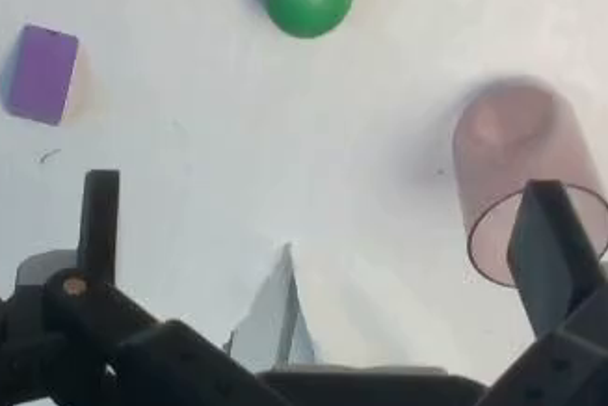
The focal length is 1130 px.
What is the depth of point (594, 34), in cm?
57.5
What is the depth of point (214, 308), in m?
0.734
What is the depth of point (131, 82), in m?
0.612
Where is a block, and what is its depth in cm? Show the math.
Pixel: (45, 64)
Edge pixels: (32, 120), (52, 31)
Size in pixels = √((52 − 32)² + (120 − 31)²) = 91 px
Physical size ≈ 4.7 cm
Distance from the camera = focal length × physical size ÷ size in pixels = 1130 × 4.7 ÷ 91 = 58.4 cm
